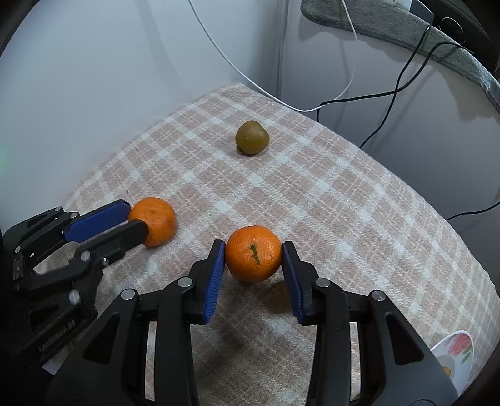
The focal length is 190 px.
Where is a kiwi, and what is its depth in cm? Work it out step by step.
Position in the image: (252, 137)
Edges: (238, 150), (263, 127)
Size in the image = √((263 − 238)² + (150 − 127)²) = 34 px
True size ≈ 3.3 cm
Distance = focal length × true size / size in the image = 190 × 3.3 / 34 = 18.4 cm
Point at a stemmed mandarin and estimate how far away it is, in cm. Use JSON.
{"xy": [254, 254], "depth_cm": 10.7}
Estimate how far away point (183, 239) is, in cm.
14.3
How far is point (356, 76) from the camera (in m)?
0.246
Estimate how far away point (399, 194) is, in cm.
16.2
